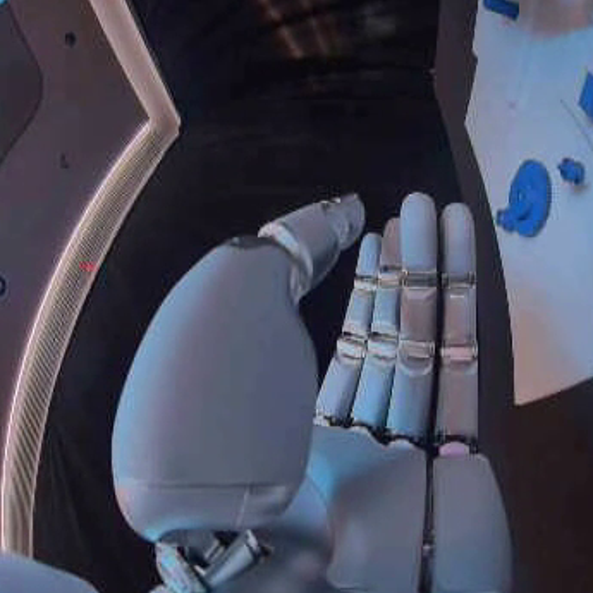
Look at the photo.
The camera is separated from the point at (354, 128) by 0.955 m.
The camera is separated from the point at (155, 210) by 1.138 m.
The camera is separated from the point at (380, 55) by 0.955 m.
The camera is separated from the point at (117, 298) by 0.968 m.
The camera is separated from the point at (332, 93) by 1.066 m.
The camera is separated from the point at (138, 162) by 1.236 m.
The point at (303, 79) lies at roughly 1.194 m from the camera.
